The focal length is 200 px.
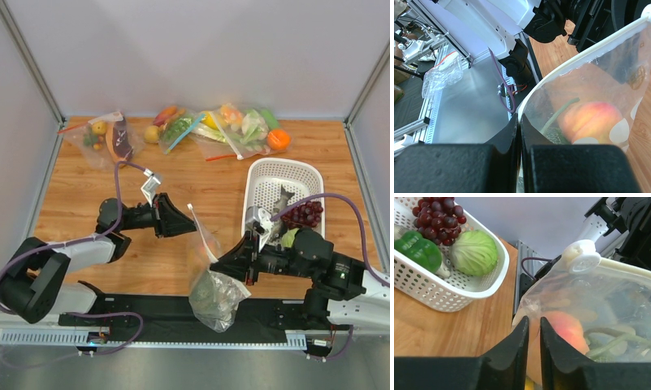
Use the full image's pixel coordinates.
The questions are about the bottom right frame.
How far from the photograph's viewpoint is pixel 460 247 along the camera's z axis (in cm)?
40.2

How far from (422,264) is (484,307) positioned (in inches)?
6.71

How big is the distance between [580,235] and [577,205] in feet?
0.697

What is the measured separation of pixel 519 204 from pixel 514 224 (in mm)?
75

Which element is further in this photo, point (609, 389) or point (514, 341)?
point (514, 341)

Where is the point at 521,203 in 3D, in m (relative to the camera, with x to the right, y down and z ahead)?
(-0.004, -0.302, 0.687)

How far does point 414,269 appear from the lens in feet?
0.910

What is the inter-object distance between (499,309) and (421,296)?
180 millimetres

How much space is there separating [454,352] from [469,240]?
0.696ft

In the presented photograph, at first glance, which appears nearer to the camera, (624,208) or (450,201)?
(624,208)

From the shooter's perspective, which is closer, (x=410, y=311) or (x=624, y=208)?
(x=624, y=208)

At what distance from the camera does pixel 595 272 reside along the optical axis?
0.394ft

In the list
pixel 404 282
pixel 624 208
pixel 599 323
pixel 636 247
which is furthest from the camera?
pixel 404 282

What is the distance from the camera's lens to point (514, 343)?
97mm

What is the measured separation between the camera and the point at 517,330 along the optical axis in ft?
0.386

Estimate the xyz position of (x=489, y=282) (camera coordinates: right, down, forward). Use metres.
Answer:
(-0.065, -0.023, 0.411)

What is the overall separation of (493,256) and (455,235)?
0.082 metres

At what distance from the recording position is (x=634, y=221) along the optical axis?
23.2 centimetres

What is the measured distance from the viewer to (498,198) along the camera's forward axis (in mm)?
674

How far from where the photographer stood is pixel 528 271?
26.55 inches

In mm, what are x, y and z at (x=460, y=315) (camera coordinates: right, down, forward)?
(-115, 42, 387)

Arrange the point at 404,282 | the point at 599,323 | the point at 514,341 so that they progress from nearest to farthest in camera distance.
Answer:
1. the point at 514,341
2. the point at 599,323
3. the point at 404,282

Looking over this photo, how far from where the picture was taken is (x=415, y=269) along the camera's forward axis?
0.912 feet
